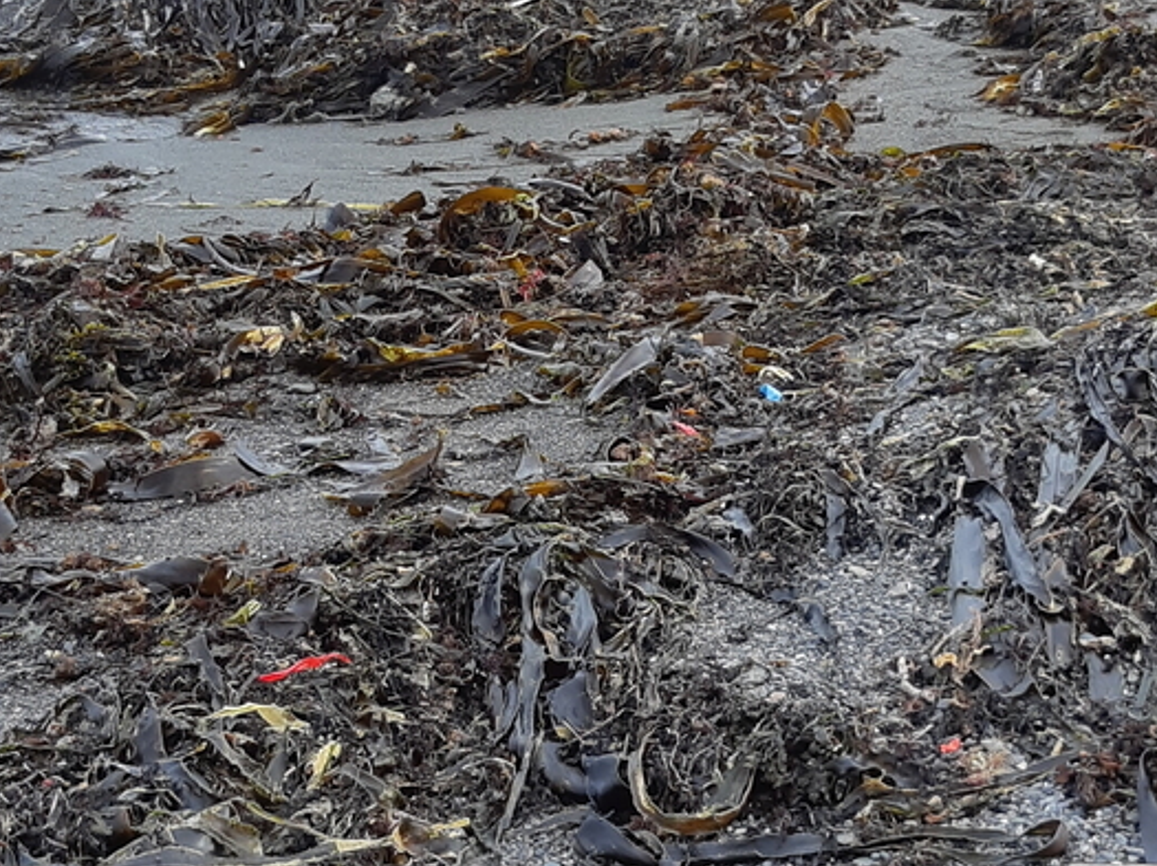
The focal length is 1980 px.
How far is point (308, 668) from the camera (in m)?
2.79
